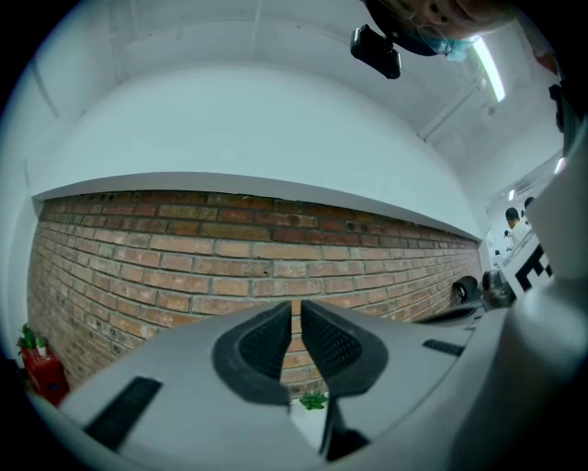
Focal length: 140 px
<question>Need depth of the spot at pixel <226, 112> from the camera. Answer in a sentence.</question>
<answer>In this image, the depth of the spot at pixel <226, 112> is roughly 39.7 centimetres.</answer>
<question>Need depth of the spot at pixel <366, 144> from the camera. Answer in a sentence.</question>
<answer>In this image, the depth of the spot at pixel <366, 144> is roughly 56.8 centimetres.</answer>
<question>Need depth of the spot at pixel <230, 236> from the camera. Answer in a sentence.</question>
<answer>In this image, the depth of the spot at pixel <230, 236> is roughly 41.3 centimetres.</answer>
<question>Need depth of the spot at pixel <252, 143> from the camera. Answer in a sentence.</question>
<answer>In this image, the depth of the spot at pixel <252, 143> is roughly 37.4 centimetres.</answer>
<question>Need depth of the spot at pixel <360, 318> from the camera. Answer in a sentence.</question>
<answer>In this image, the depth of the spot at pixel <360, 318> is roughly 7.3 centimetres.</answer>
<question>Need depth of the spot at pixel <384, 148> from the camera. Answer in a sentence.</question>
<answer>In this image, the depth of the spot at pixel <384, 148> is roughly 62.5 centimetres.</answer>
